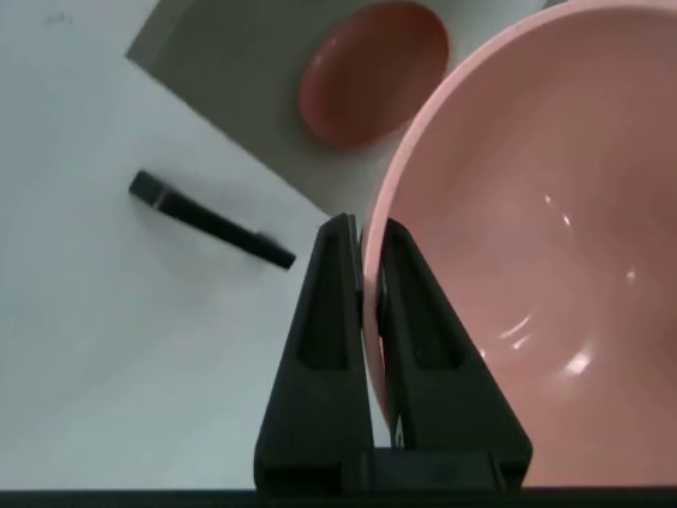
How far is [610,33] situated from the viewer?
0.392ft

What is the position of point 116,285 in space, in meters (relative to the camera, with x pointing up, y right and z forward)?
(-0.013, -0.093, 0.191)

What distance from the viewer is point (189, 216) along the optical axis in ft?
0.634

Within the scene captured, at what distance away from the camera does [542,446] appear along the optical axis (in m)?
0.151

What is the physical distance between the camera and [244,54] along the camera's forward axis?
59.9cm

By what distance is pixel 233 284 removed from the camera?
0.790 feet

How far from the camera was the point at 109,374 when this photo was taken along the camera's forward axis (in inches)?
8.24

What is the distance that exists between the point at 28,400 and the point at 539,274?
0.682 ft

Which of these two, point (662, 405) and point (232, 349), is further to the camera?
point (232, 349)

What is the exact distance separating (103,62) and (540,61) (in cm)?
13.5

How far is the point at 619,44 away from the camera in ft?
0.405

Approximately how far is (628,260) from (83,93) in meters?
0.196

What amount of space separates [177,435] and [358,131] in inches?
12.98

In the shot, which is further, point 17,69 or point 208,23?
point 208,23

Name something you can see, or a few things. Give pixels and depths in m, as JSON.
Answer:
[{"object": "red plate", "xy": [373, 71], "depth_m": 0.504}, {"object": "pink bowl", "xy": [587, 242], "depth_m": 0.168}]

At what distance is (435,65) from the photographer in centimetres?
45.3

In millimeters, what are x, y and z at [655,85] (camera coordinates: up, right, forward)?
(48, 91, 134)

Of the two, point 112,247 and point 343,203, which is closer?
point 112,247
